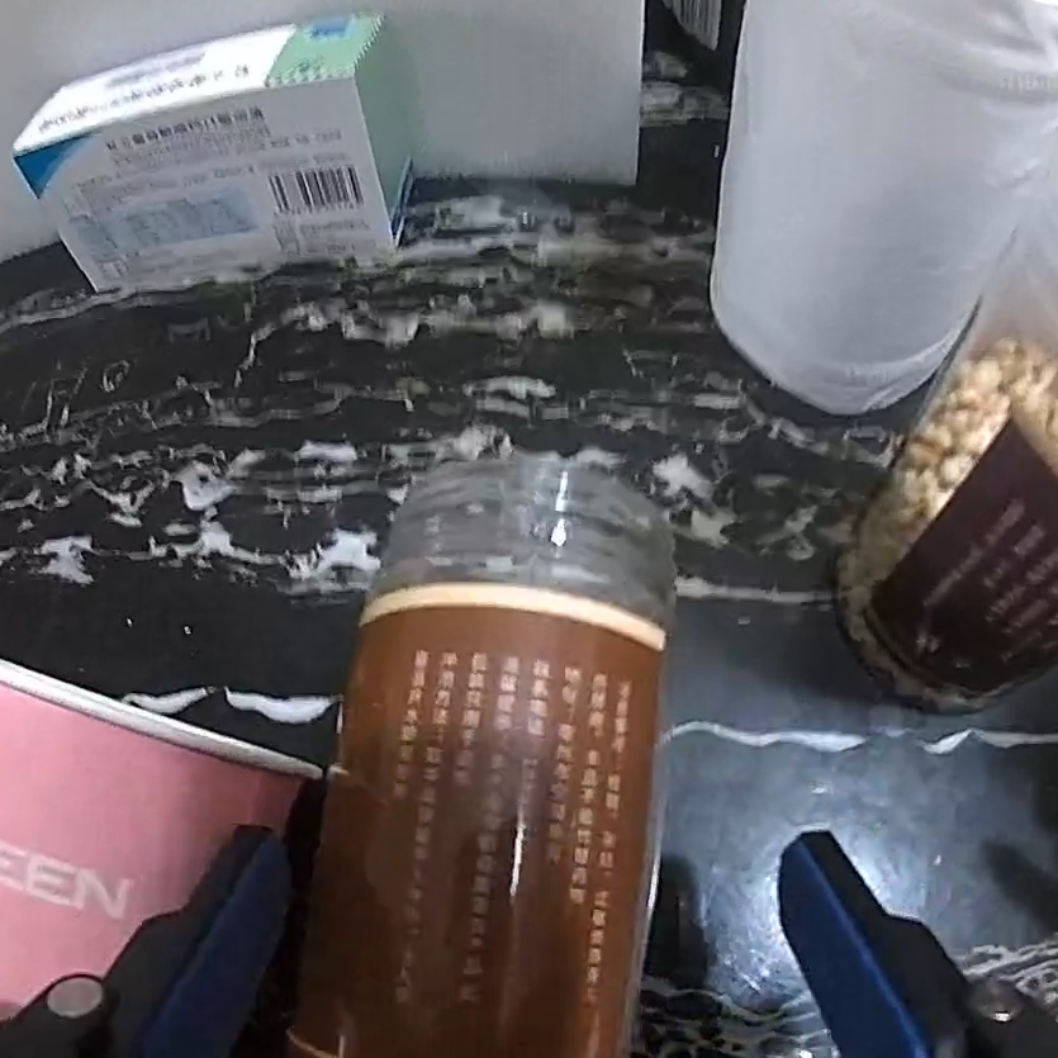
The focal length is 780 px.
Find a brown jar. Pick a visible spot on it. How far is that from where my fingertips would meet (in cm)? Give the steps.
Where the fingertips would meet: at (537, 839), depth ≈ 12.9 cm
Brown jar: at (496, 864), depth ≈ 10.4 cm
Ahead = object depth - fingertip depth = 10.4 - 12.9 = -2.5 cm
Right of the fingertips ≈ -0.6 cm
Down from the fingertips ≈ -0.4 cm
Straight-line distance = sqrt(ahead^2 + right^2 + down^2) = sqrt((-2.5)^2 + (-0.6)^2 + (-0.4)^2) = 2.6 cm
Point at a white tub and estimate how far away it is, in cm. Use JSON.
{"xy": [905, 142], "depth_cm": 11.9}
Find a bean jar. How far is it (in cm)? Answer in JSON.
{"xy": [1042, 522], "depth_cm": 9.8}
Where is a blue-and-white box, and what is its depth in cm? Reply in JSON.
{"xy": [219, 155], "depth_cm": 18.7}
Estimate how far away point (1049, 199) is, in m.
0.074
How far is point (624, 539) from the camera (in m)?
0.126
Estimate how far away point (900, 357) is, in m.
0.179
